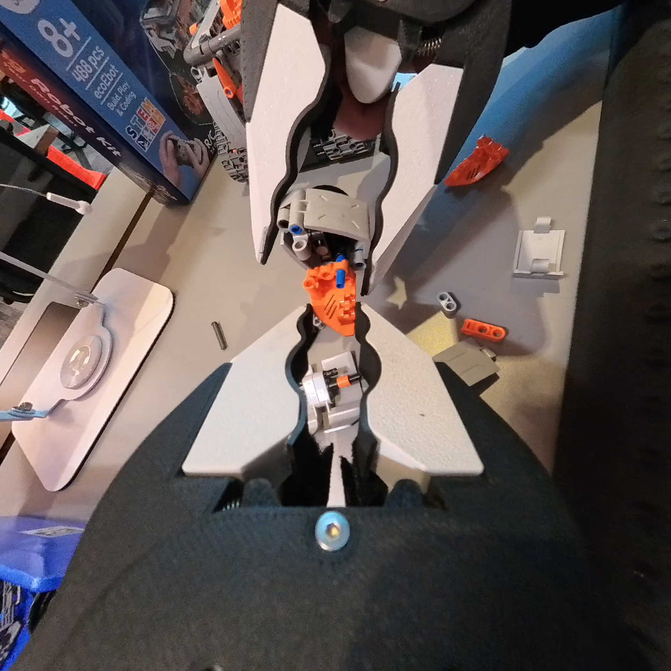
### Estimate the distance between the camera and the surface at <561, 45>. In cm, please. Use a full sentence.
Measured from the camera, the surface at <561, 45> is 23 cm away.

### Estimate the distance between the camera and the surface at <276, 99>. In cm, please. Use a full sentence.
Measured from the camera, the surface at <276, 99> is 12 cm away.

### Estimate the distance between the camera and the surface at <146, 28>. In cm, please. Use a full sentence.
Measured from the camera, the surface at <146, 28> is 28 cm away.

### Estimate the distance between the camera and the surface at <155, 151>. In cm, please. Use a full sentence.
Measured from the camera, the surface at <155, 151> is 31 cm away.

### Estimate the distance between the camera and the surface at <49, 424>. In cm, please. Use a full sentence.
Measured from the camera, the surface at <49, 424> is 31 cm away.

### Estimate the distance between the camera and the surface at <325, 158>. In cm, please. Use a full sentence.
Measured from the camera, the surface at <325, 158> is 27 cm away.

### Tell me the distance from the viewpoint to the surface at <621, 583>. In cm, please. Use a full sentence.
The depth of the surface at <621, 583> is 11 cm.

